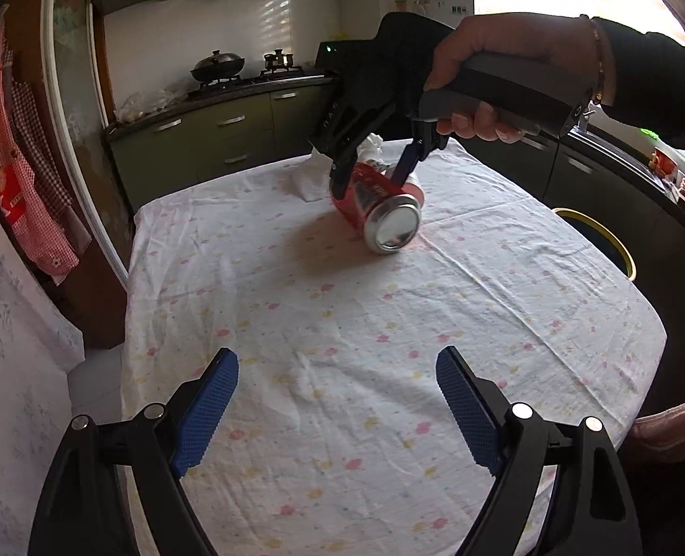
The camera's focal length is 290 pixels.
For this image, determine the depth of point (363, 260). (in millimeters) The depth is 278 mm.
please estimate depth for point (264, 385)
(in millimeters) Roughly 184 mm from the viewpoint.
Next: point (344, 228) or point (111, 310), which is closer to the camera? Should be point (344, 228).
Estimate the camera's range to point (296, 254). (in millimeters) That's 287 mm.
Compute the depth of point (270, 154) in camera coordinates. (in millimeters) 1464 mm or so.
what depth is point (309, 346) at
(in millimeters) Point (309, 346) sits about 208 mm away.
